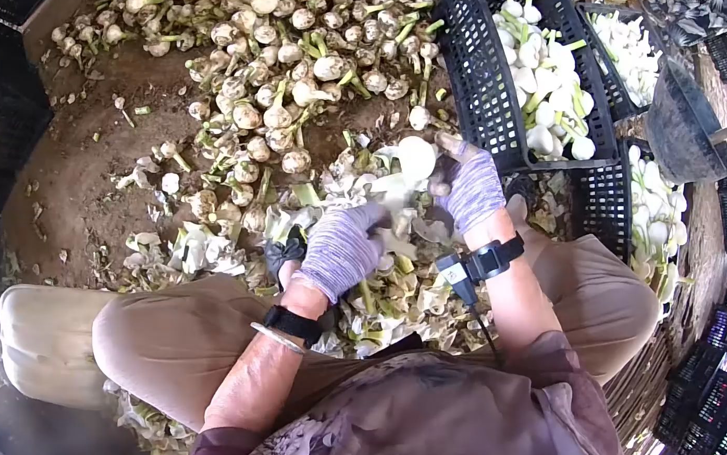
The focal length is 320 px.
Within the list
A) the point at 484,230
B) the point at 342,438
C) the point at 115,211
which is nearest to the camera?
the point at 342,438

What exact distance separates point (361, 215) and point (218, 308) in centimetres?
19.9

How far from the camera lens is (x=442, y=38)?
0.662 m

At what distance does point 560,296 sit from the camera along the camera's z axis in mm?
441

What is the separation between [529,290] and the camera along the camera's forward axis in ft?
1.034

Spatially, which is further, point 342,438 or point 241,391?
point 241,391

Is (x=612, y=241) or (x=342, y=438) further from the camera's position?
(x=612, y=241)

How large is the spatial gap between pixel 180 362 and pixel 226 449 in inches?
3.92

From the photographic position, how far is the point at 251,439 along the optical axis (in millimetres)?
244

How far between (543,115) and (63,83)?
1256 mm

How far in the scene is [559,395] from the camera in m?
0.200

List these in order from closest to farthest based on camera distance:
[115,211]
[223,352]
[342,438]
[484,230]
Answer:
1. [342,438]
2. [223,352]
3. [484,230]
4. [115,211]

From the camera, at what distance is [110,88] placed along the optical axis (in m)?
0.574

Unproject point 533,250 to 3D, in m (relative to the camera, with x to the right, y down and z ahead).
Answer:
(0.321, 0.044, 0.539)

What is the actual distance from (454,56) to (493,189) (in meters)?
0.473

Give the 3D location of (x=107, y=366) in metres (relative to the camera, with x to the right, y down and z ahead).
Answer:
(-0.266, 0.154, 0.235)

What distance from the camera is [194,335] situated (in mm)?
278

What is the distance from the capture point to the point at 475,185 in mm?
337

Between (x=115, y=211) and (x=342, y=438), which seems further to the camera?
(x=115, y=211)

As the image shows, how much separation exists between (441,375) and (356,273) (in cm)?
13.1

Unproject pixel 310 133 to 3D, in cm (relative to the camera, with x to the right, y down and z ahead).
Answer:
(-10.9, -20.1, 65.5)

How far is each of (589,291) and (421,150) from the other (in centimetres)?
32.2

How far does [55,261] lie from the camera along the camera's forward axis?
0.573 m
